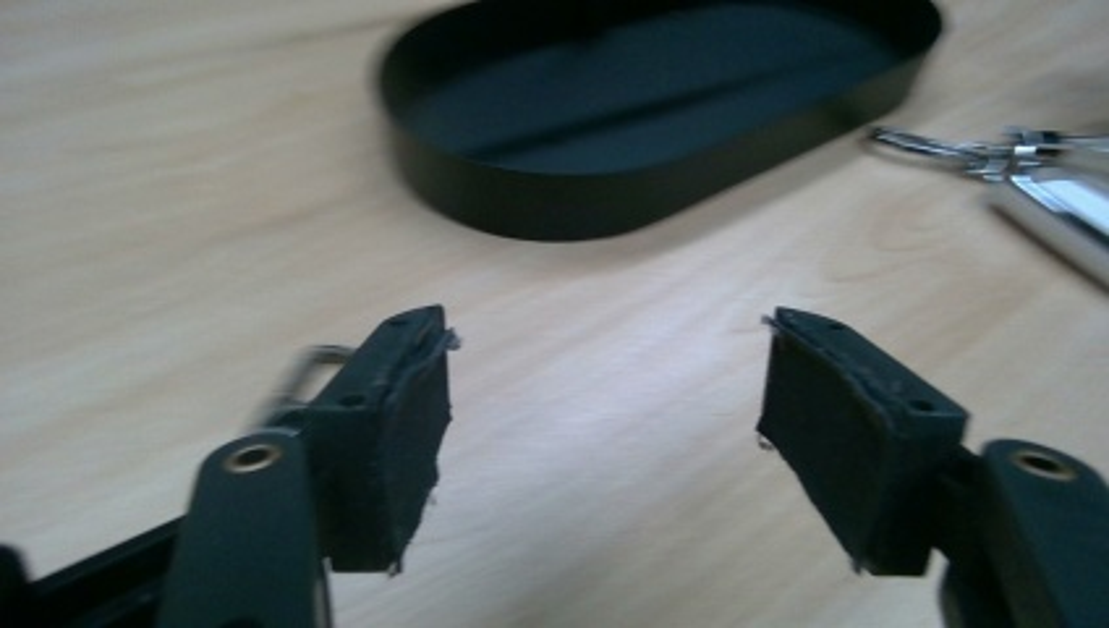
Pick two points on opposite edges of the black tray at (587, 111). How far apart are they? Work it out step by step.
Real size: about 21.9 cm
Edges: (393, 120), (867, 120)
Apparent size = 867 - 393 = 474 px
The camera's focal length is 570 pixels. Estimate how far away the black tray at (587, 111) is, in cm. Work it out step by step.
Depth = focal length * real size / apparent size = 570 * 21.9 / 474 = 26.3 cm
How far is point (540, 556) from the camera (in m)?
0.14
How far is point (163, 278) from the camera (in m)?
0.20
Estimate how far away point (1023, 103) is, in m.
0.29
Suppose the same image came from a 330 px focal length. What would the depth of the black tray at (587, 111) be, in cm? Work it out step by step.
Depth = focal length * real size / apparent size = 330 * 21.9 / 474 = 15.2 cm
